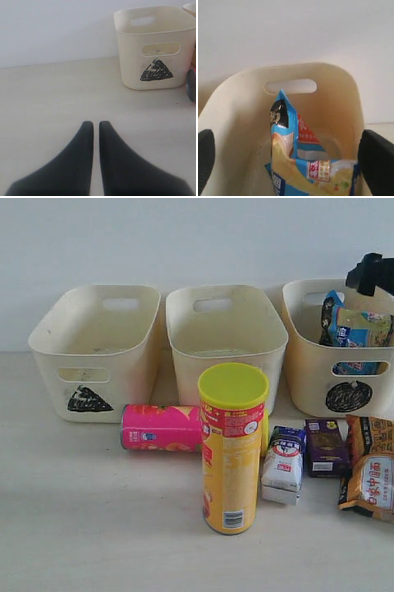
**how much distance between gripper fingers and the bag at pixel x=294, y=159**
about 6.8 centimeters

